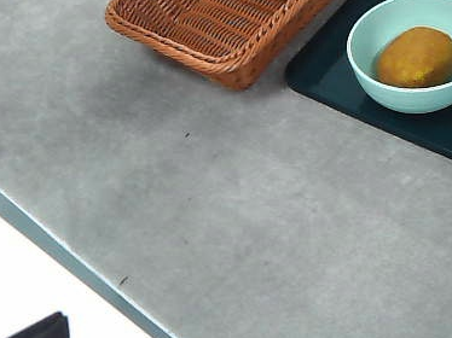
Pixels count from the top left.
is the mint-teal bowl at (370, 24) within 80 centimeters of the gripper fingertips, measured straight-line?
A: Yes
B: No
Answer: A
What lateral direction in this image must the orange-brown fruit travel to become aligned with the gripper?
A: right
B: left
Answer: B
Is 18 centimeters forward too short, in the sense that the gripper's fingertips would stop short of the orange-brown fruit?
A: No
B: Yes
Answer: B
